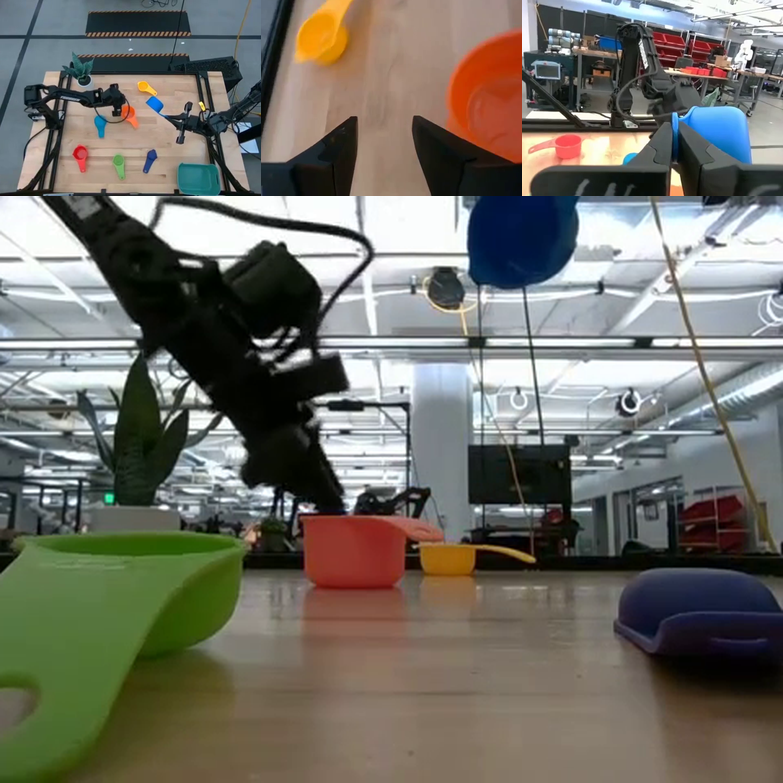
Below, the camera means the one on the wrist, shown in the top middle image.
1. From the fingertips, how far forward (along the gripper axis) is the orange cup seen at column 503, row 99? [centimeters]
3.8 cm.
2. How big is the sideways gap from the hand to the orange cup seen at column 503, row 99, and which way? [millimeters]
96 mm right.
